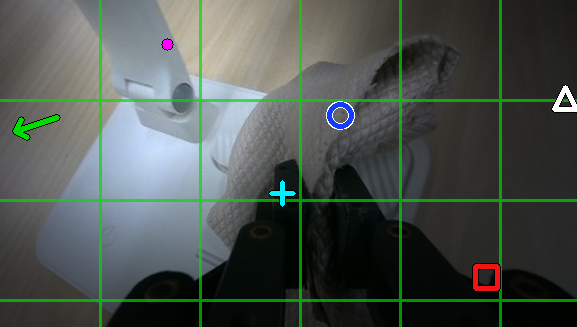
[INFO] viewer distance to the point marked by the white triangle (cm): 13.4
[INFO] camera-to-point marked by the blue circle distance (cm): 8.0
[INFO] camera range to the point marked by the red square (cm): 11.3
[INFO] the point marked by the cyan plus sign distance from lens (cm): 7.8
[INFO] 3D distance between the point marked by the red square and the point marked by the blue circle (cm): 9.1
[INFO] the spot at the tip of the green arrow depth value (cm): 21.2
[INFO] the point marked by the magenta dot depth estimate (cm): 11.8
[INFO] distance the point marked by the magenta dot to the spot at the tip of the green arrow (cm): 17.8
